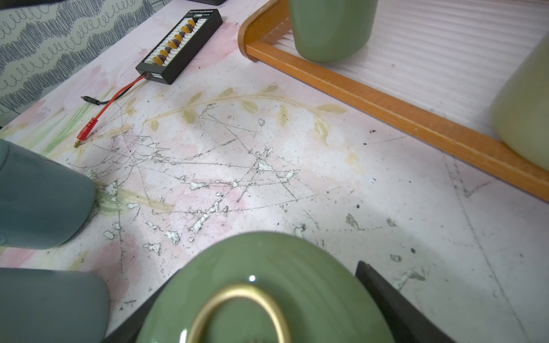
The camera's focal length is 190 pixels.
(1) Could you estimate how far the spot at pixel <56, 267> is from the camera? Answer in a sentence.
Solution: Measured from the camera, the spot at pixel <56, 267> is 7.3 inches away.
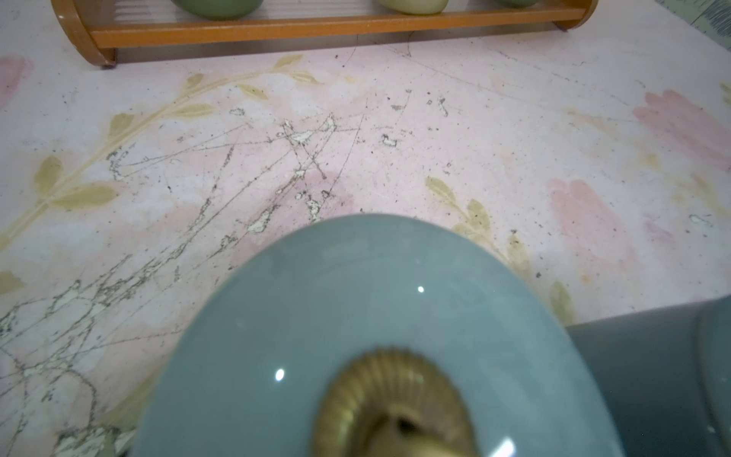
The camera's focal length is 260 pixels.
(2) Could you estimate how far the spot at pixel <183, 73> is from the camera? Answer in a sentence.
Solution: Measured from the camera, the spot at pixel <183, 73> is 7.6 inches away.
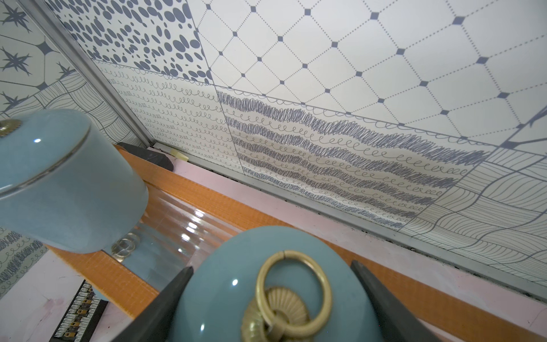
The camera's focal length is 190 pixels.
(3) Could you estimate how far the spot at pixel <220, 265> is from the camera? Answer in a sentence.
Solution: Measured from the camera, the spot at pixel <220, 265> is 2.8 inches away.
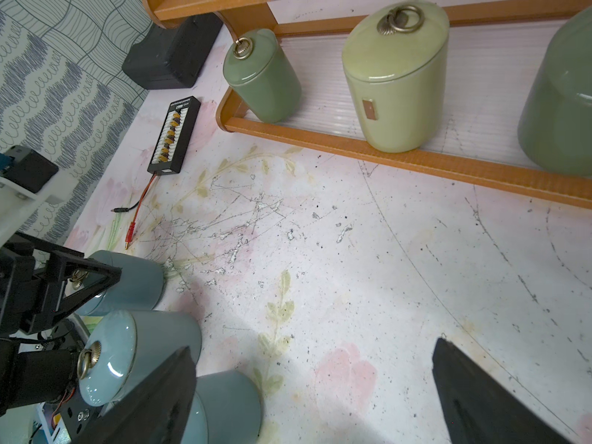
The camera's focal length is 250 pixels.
(4) Could you estimate how far the spot at pixel <553, 373> is from the camera? Answer in a sentence.
Solution: Measured from the camera, the spot at pixel <553, 373> is 6.5 inches away.
